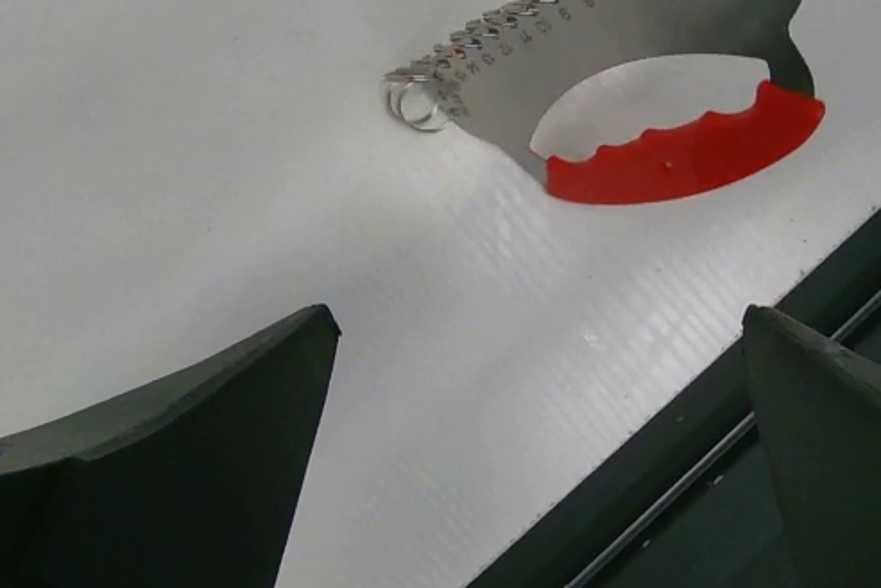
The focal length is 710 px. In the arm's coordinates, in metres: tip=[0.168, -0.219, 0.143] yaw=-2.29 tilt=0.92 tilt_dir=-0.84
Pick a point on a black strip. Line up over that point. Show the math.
Black strip: at (552, 553)
Where the gripper would land: (485, 290)
Gap right in the image ≈ 0.028 m
Gap up in the image ≈ -0.107 m
Image right, in the arm's axes = (cos(yaw), sin(yaw)) = (cos(-2.29), sin(-2.29)) = (-0.659, -0.752)
Image up, in the arm's axes = (-sin(yaw), cos(yaw)) = (0.752, -0.659)
Move = gap right × image right + gap up × image up = 0.028 × (-0.659, -0.752) + (-0.107) × (0.752, -0.659) = (-0.099, 0.049) m
Target = tip + move = (0.168, -0.219) + (-0.099, 0.049) = (0.069, -0.170) m
Distance to move = √((-0.099)² + 0.049²) = 0.110 m
Lined up to begin with (within 0.02 m)? 0.110 ≥ 0.02, so no
